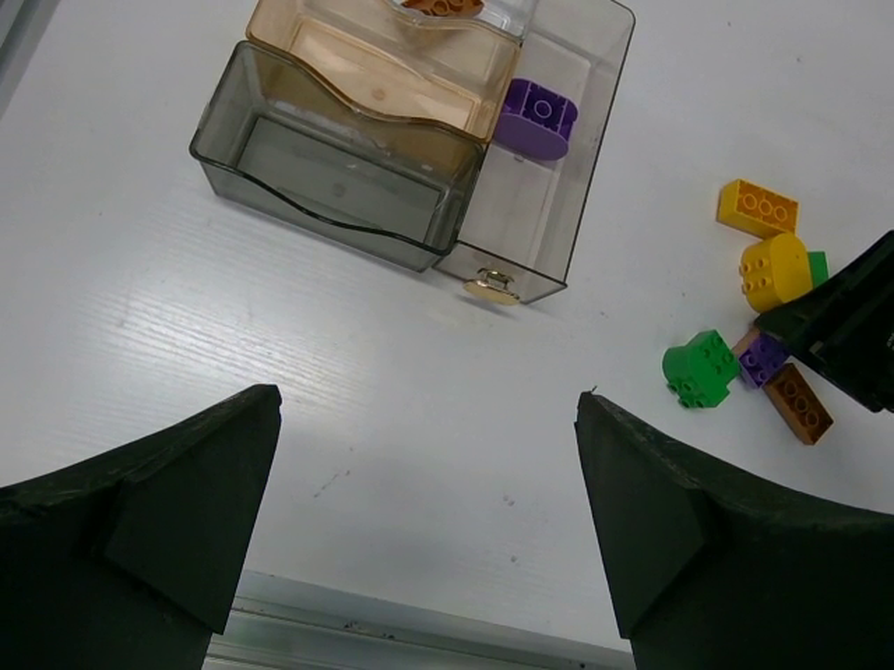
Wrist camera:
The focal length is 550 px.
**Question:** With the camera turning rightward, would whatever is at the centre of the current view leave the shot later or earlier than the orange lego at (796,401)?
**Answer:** earlier

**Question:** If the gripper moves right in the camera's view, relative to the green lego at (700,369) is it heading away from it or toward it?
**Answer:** toward it

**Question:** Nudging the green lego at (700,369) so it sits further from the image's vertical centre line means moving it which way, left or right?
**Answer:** right

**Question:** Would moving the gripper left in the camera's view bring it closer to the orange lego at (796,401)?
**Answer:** no

